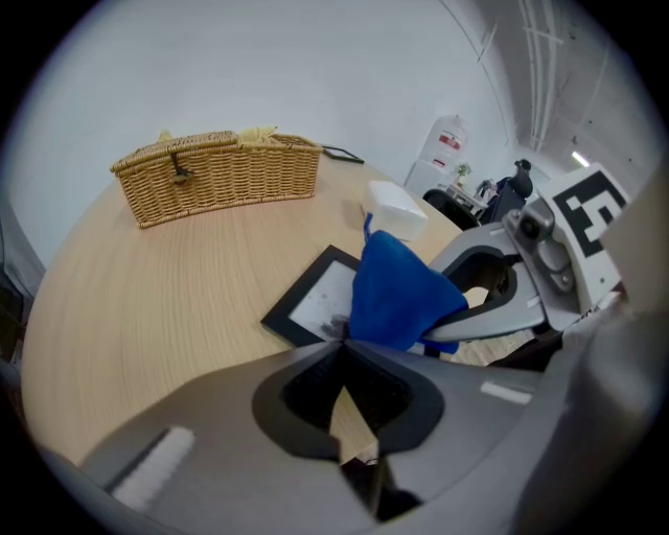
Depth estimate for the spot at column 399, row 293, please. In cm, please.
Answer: 9.9 cm
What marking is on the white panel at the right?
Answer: A black and white square marker
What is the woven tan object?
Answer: It is a wicker basket with a lid.
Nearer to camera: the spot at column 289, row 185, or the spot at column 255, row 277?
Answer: the spot at column 255, row 277
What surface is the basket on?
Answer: A light wooden table
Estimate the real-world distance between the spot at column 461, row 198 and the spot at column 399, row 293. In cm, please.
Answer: 239.6 cm
